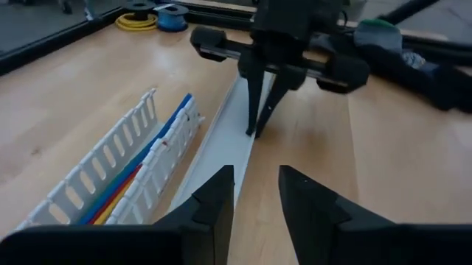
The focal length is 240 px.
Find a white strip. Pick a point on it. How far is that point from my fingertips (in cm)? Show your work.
Where the fingertips would meet: pixel (259, 176), depth ≈ 11.0 cm
White strip: pixel (225, 148), depth ≈ 25.3 cm
Forward = object depth - fingertip depth = 25.3 - 11.0 = 14.3 cm
Right of the fingertips ≈ -2.3 cm
Down from the fingertips ≈ -0.5 cm
Straight-line distance = sqrt(forward^2 + right^2 + down^2) = sqrt(14.3^2 + (-2.3)^2 + (-0.5)^2) = 14.5 cm
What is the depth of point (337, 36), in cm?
42.9
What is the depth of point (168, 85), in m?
0.335
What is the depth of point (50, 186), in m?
0.205
